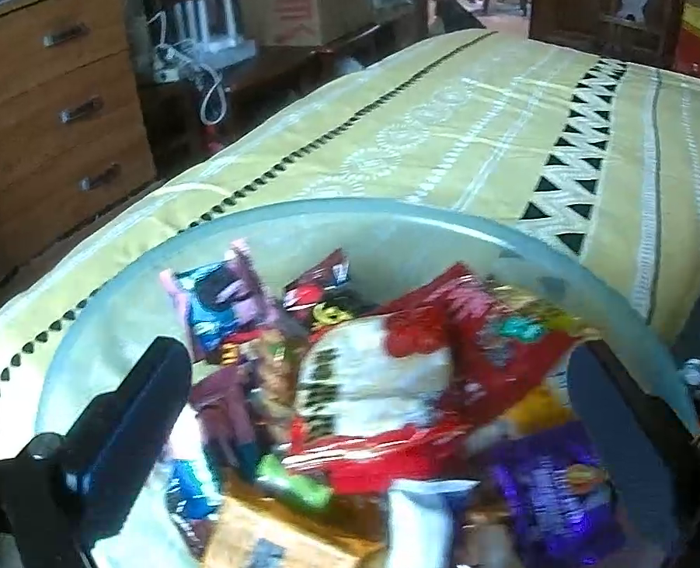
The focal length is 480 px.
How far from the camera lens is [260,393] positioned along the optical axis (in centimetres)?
24.0

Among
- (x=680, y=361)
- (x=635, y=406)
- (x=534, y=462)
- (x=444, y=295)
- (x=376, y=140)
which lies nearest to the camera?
(x=635, y=406)

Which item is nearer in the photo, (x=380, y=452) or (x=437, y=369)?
(x=380, y=452)

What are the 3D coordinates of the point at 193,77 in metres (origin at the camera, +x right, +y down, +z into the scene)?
(-0.431, -0.544, 1.147)

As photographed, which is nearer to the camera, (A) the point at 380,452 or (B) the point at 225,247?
(A) the point at 380,452

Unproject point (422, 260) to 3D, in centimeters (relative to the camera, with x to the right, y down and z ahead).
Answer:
(5.3, -1.7, 35.0)

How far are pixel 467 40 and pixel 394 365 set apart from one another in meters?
1.086

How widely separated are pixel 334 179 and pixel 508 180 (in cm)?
22.2

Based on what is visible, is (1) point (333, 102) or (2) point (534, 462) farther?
(1) point (333, 102)

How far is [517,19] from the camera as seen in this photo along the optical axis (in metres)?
3.302

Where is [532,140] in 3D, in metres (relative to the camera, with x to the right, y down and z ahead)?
(0.276, -0.213, 0.657)

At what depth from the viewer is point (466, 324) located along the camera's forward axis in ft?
0.812

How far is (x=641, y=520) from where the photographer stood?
2.60 inches

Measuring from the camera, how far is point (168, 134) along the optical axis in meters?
1.254

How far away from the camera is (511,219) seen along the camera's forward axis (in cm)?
51.5

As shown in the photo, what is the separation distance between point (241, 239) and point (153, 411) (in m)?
0.241

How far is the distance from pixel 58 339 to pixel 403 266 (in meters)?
0.313

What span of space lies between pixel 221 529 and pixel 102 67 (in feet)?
3.445

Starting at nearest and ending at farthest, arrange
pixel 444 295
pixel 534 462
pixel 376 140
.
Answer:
pixel 534 462 → pixel 444 295 → pixel 376 140

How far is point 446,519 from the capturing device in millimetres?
180

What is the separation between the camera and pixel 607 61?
998mm

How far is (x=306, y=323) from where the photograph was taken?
0.897ft

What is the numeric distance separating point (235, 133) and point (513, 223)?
38.90 inches
